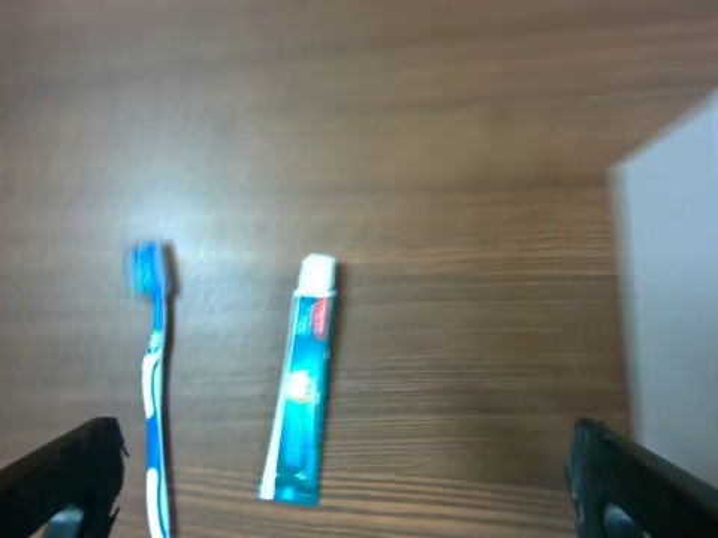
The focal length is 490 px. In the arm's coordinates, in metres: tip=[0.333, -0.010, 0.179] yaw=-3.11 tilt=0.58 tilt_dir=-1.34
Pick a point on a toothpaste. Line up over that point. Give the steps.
Toothpaste: at (292, 468)
Going straight down, the gripper lands at: (387, 364)
Gap right in the picture ≈ -0.054 m
Gap up in the picture ≈ -0.060 m
Picture right, in the arm's axes = (cos(yaw), sin(yaw)) = (cos(-3.11), sin(-3.11)) = (-1.000, -0.032)
Picture up, in the arm's axes = (-sin(yaw), cos(yaw)) = (0.032, -1.000)
Move = gap right * picture right + gap up * picture up = -0.054 * (-1.000, -0.032) + (-0.060) * (0.032, -1.000) = (0.052, 0.062) m
Target = tip + move = (0.333, -0.010) + (0.052, 0.062) = (0.385, 0.052) m
Length of the move = sqrt(0.052^2 + 0.062^2) = 0.081 m
Lined up already (within 0.02 m)? 0.081 >= 0.02, so no
